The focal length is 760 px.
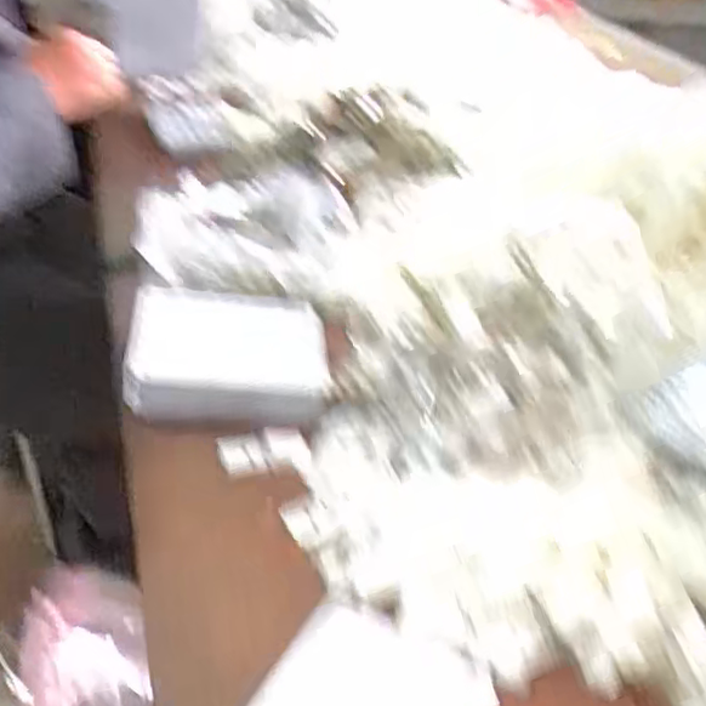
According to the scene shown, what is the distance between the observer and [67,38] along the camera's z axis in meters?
0.833

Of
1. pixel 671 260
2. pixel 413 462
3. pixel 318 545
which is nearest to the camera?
pixel 318 545

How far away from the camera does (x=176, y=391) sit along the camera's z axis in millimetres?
515

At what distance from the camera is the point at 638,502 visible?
444 mm

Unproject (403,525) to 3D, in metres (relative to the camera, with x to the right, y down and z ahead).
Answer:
(0.029, 0.101, 0.442)

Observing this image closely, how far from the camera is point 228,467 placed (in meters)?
0.499

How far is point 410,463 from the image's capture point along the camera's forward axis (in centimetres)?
49.3

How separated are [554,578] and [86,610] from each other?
2.038 feet

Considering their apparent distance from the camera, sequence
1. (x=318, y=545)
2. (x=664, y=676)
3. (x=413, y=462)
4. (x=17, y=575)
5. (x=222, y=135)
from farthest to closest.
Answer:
(x=17, y=575) > (x=222, y=135) > (x=413, y=462) > (x=318, y=545) > (x=664, y=676)

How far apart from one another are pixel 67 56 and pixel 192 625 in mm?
646

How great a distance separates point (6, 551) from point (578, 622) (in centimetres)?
130.2

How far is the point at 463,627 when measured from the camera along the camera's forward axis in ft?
1.317

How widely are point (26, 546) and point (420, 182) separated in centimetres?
108.2

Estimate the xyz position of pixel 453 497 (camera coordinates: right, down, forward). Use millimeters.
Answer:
(59, 85, 446)

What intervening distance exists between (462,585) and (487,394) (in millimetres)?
122

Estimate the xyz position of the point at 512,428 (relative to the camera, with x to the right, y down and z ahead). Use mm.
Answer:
(99, 47, 469)

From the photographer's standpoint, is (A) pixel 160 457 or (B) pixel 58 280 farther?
(B) pixel 58 280

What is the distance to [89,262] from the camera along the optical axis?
0.844 m

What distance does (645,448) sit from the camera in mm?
471

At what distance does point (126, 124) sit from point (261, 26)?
1.436ft

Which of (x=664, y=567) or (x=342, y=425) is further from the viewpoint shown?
(x=342, y=425)

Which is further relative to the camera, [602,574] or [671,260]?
[671,260]

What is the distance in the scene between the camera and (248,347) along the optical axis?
1.900 ft
